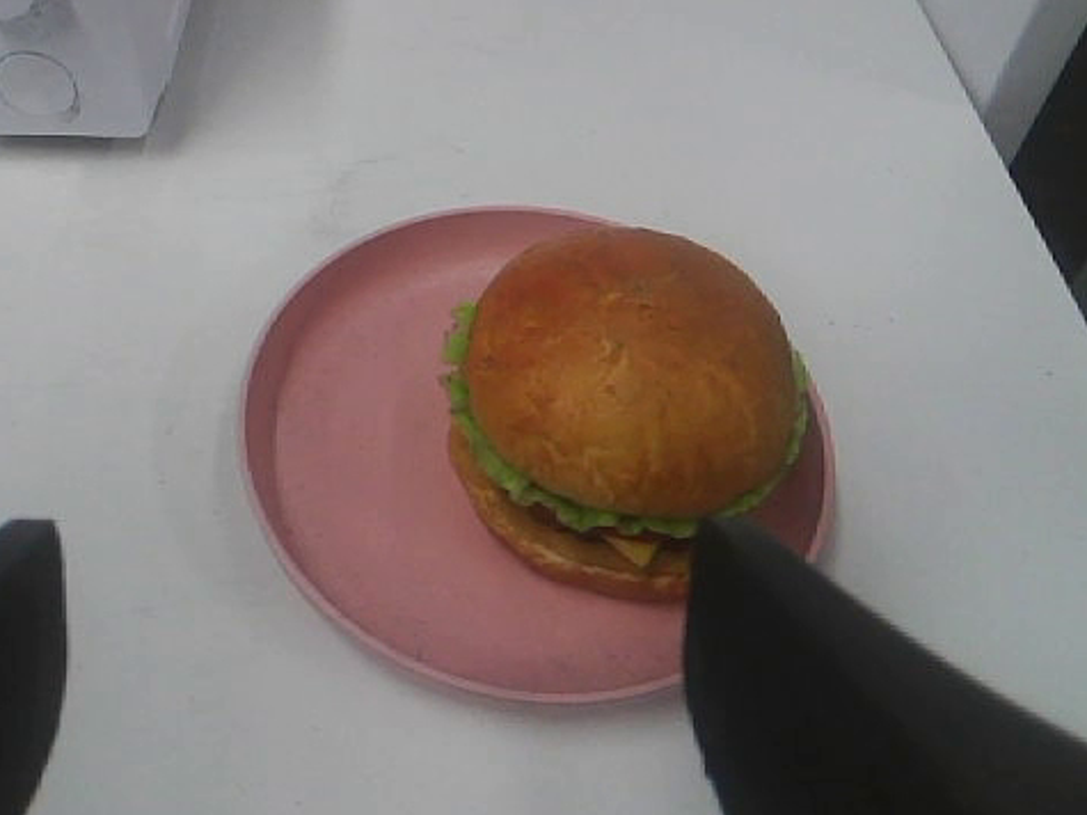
Question: Towing the round button near <35, 85> and the burger away from the lens together, is the burger the trailing one?
Answer: Yes

Question: From the viewpoint of someone looking back toward the camera, is the round button near <35, 85> right of the burger?
Answer: Yes

Question: A robot ignoring depth compares the image sizes of the burger and the round button near <35, 85>. Would it underestimate or overestimate the true size of the round button near <35, 85> relative to the burger?
Answer: Underestimate

Question: If each were laid down on its own shelf, which would need the shorter shelf, the burger or the round button near <35, 85>?
Answer: The round button

Question: Held up at the same distance, which would hide a smaller area of the wall behind it, the round button near <35, 85> or the burger?
Answer: The round button

Question: If you tore the picture into two strips with a vertical tear separating the burger from the round button near <35, 85>, which strip would the round button near <35, 85> be on, the right or left strip?
Answer: Left

